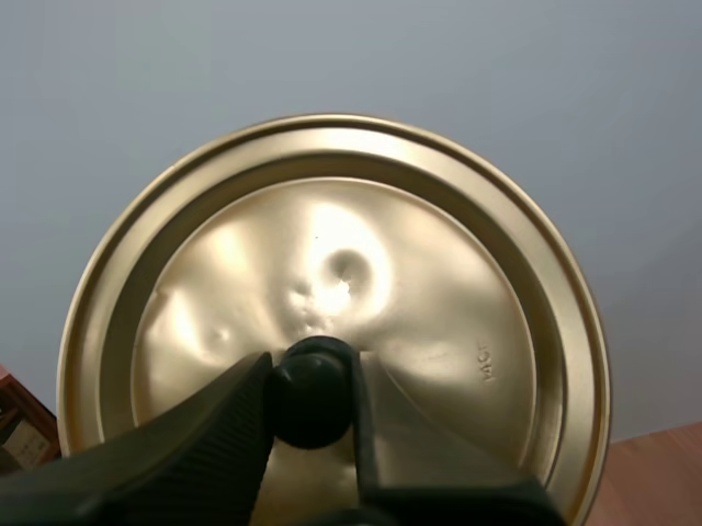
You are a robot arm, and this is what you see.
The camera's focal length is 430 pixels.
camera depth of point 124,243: 15 centimetres
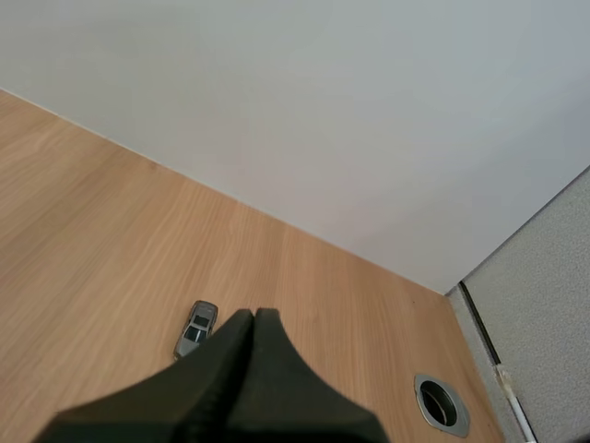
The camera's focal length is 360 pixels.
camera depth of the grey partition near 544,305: 49 centimetres
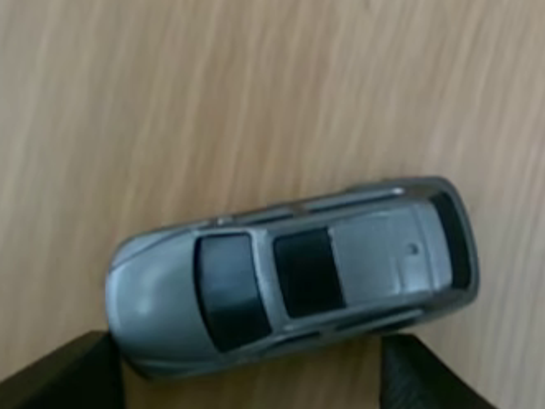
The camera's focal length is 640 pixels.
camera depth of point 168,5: 12 centimetres
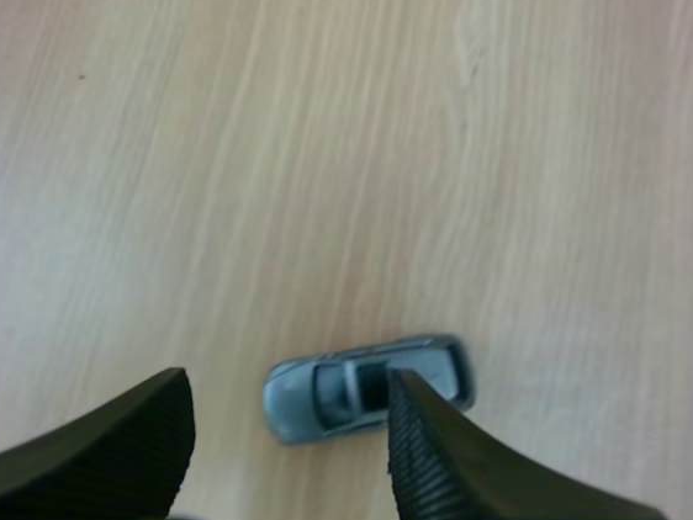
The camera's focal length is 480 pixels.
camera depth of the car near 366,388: 15 centimetres
